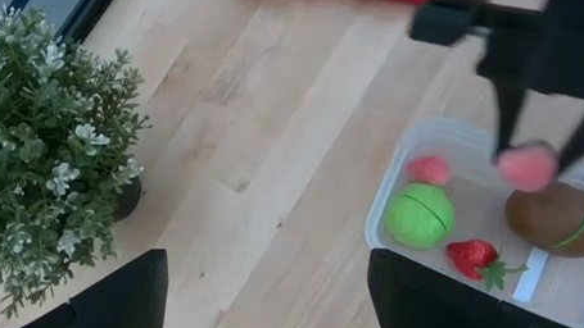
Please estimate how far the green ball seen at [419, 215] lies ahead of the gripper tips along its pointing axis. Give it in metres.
0.199
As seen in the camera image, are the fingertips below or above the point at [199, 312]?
above
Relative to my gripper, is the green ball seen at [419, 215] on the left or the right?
right
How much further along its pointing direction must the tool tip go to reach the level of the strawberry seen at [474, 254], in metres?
0.186
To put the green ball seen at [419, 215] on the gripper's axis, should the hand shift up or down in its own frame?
down
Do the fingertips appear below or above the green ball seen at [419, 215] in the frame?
below
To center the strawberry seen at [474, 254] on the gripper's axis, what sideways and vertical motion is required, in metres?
right: 0.173, then down: 0.091
